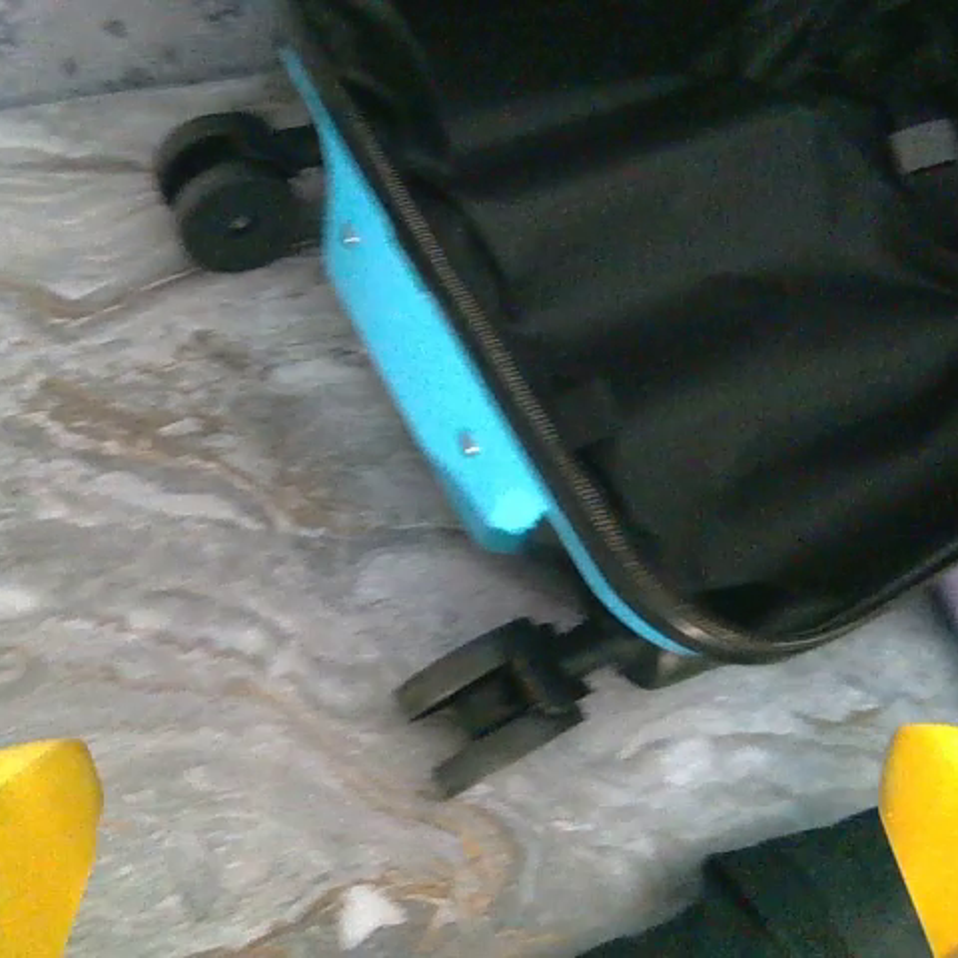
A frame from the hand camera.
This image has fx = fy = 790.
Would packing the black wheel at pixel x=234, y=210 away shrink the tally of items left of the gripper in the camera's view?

Yes

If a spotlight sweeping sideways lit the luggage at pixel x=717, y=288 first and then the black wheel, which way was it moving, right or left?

Left

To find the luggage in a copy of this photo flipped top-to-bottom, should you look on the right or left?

Right

